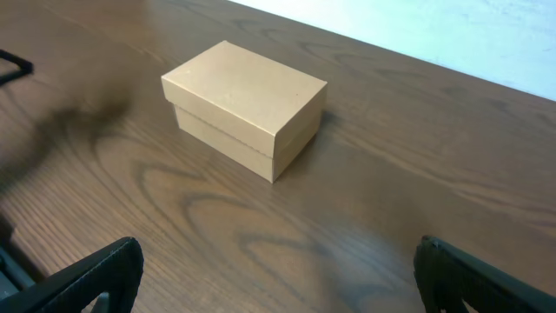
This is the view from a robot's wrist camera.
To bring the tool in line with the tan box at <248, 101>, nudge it left.
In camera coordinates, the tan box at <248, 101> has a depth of 366 millimeters.
